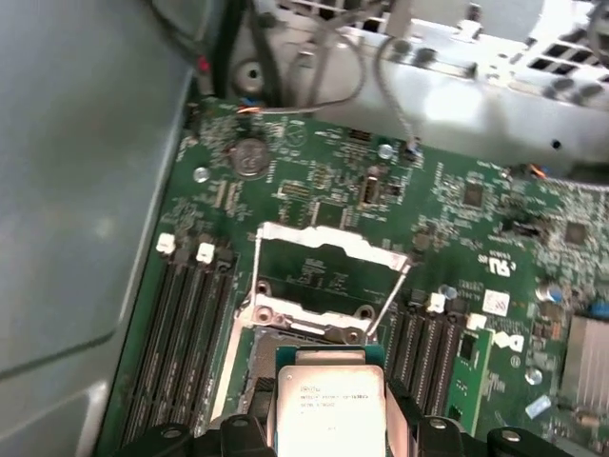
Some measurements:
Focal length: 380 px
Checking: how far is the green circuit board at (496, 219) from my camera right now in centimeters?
Roughly 20.3 centimetres
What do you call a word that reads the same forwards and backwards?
A palindrome
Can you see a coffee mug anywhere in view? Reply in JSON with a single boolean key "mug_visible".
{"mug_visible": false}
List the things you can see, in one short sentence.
I can see a motherboard, memory slots, a memory stick, a processor, a metal socket frame, a round coin battery, cables and a metal case.
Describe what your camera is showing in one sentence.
A processor is held in front of the camera by black gripper parts, above an open computer case where the socket's metal frame is raised.
